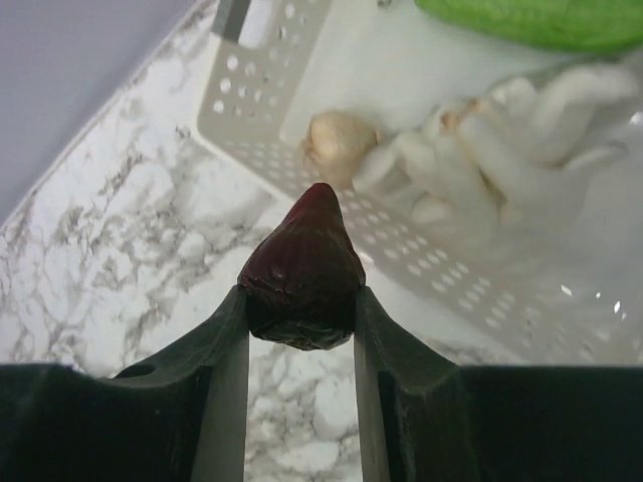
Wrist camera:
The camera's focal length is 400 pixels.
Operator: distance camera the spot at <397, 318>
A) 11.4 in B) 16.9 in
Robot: A
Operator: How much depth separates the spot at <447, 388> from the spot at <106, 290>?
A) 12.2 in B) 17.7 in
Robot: B
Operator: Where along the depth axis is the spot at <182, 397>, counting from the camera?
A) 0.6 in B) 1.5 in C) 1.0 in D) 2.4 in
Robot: D
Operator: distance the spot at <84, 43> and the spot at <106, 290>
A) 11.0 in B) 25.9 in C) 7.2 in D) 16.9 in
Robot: A
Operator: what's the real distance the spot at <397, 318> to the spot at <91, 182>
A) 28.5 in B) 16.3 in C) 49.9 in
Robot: B
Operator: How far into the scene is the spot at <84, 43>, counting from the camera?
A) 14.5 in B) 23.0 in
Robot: A
